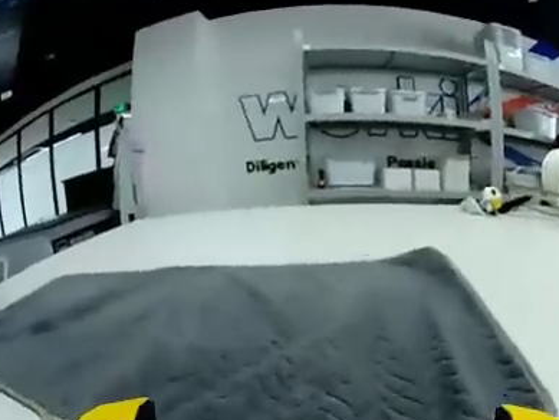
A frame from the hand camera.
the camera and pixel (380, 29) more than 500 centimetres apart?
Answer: no
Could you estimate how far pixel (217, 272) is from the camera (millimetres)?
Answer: around 438 millimetres
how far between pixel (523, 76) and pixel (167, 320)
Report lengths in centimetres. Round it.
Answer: around 299 centimetres
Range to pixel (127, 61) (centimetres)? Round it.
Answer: around 314 centimetres
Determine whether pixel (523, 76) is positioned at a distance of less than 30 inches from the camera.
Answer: no
